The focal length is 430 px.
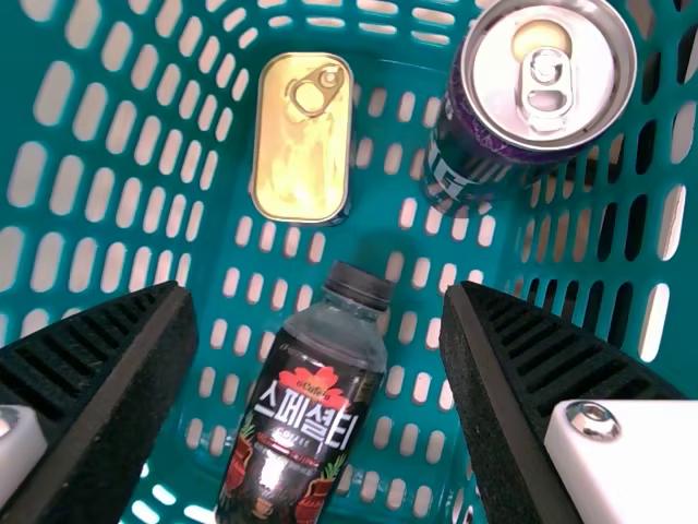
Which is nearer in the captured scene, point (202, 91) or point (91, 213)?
point (91, 213)

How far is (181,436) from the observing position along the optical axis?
30.0 cm

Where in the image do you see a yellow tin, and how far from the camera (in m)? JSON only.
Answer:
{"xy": [307, 138], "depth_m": 0.248}

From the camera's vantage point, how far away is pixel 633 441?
2.39 inches

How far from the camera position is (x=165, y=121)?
0.742ft

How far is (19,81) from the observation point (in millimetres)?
151

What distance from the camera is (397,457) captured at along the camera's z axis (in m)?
0.28

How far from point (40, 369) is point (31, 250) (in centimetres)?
11.5

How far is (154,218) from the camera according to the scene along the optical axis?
235mm

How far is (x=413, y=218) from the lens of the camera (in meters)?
0.29

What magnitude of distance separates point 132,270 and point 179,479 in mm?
152

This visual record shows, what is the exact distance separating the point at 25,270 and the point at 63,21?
0.10 metres

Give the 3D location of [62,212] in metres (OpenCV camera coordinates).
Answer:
(-0.123, -0.018, 0.181)

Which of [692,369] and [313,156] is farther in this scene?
[313,156]

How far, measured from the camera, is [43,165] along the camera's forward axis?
0.548ft

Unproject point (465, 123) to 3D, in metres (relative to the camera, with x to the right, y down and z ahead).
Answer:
(0.040, -0.045, 0.147)

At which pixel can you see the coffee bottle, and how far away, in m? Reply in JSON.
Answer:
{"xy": [304, 408], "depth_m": 0.221}

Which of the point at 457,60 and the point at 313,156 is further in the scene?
the point at 313,156

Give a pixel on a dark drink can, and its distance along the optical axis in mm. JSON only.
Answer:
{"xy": [514, 103], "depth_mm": 140}

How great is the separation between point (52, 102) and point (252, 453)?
0.614 feet
